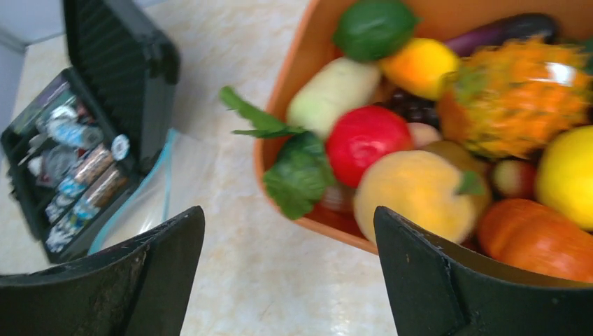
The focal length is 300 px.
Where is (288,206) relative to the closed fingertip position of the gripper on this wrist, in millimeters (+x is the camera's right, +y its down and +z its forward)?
(-3, 11, 113)

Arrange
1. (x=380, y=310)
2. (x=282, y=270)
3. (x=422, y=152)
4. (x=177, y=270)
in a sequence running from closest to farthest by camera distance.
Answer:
(x=177, y=270) → (x=422, y=152) → (x=380, y=310) → (x=282, y=270)

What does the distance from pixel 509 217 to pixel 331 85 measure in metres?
0.19

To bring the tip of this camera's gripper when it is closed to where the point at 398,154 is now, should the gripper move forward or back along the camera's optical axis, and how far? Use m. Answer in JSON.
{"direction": "forward", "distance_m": 0.062}

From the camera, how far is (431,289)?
88 millimetres

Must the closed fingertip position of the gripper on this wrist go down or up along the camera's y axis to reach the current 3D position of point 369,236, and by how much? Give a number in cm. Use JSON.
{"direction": "down", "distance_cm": 2.7}

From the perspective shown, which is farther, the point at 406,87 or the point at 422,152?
the point at 406,87

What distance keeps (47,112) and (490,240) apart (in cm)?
70.9

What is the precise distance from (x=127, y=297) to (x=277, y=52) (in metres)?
0.50

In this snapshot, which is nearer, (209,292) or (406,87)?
(406,87)

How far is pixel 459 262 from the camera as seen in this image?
0.266ft

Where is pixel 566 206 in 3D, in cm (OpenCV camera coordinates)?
(18.6, 2.5, 20.6)

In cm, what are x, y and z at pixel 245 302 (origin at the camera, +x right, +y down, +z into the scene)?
(-7.3, 18.7, 42.7)

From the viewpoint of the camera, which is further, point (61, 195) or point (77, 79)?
point (77, 79)

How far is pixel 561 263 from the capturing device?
188mm

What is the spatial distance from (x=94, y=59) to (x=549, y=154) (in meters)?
0.67

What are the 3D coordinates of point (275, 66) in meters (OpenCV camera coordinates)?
(-0.035, -0.175, 0.512)

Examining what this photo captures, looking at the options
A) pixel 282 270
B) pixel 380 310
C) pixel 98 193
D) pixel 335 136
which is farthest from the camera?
pixel 98 193

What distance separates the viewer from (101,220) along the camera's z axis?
48.0cm

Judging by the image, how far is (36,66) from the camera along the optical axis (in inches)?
28.26

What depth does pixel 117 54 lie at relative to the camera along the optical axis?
46.3cm

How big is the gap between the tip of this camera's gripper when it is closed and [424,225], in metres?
0.09

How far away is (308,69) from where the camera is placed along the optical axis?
331mm

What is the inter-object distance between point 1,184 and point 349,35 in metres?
0.79

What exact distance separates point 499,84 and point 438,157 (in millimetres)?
88

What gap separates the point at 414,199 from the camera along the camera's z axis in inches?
7.25

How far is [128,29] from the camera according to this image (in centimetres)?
36.0
